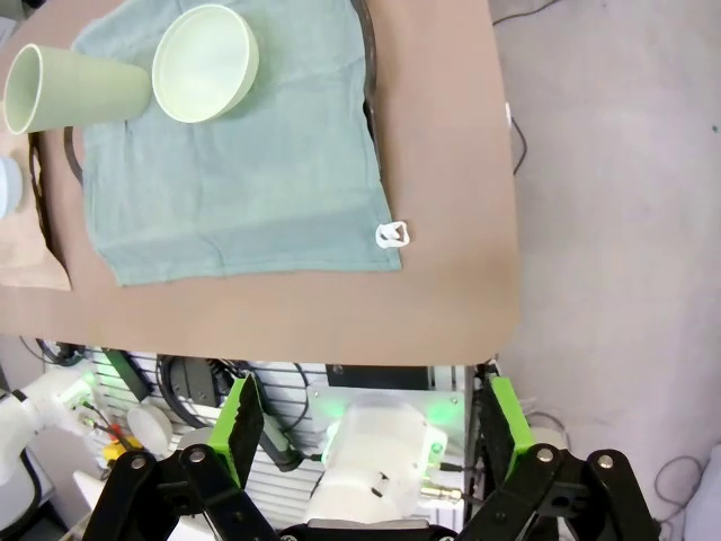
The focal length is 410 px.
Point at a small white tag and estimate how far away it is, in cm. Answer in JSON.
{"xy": [391, 233], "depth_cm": 36.6}
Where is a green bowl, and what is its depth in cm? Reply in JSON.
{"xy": [204, 63], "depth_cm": 33.9}
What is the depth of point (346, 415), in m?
0.598
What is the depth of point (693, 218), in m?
1.012
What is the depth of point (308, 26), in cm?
32.5
